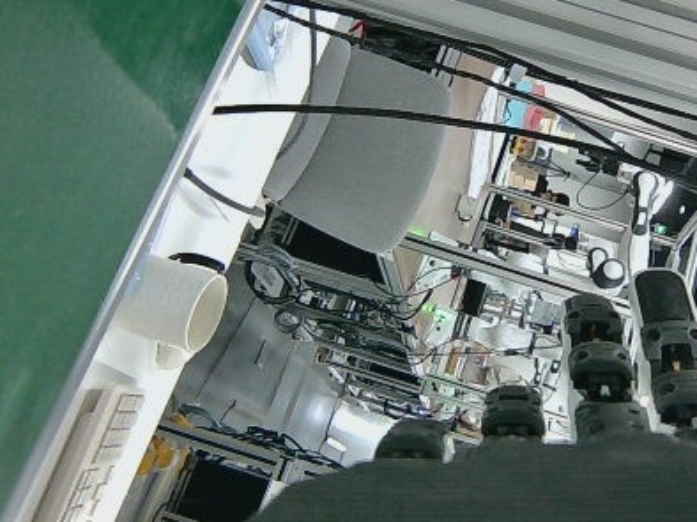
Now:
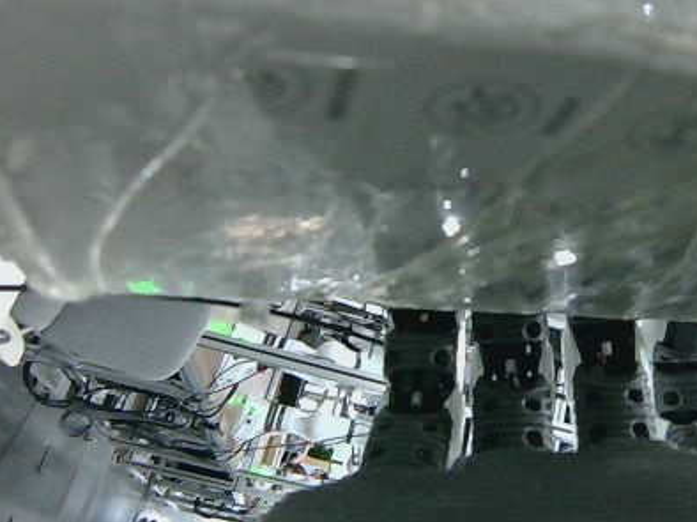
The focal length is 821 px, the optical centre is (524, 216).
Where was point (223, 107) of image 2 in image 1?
out of view
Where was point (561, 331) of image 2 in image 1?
out of view
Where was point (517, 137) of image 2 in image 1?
out of view
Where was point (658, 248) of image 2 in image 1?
out of view
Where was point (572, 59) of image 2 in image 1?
out of view
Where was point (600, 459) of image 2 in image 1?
on the gripper
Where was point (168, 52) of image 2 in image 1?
out of view
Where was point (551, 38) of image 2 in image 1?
out of view
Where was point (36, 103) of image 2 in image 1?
out of view
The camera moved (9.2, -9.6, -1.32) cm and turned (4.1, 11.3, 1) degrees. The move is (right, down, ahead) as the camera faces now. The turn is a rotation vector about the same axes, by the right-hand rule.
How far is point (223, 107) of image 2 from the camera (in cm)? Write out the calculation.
Match in image 1: out of view, so can't triangulate
Estimated depth ~ 9.2 cm
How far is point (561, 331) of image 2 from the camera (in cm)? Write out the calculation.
Match in image 1: out of view, so can't triangulate
Estimated depth ~ 20.5 cm
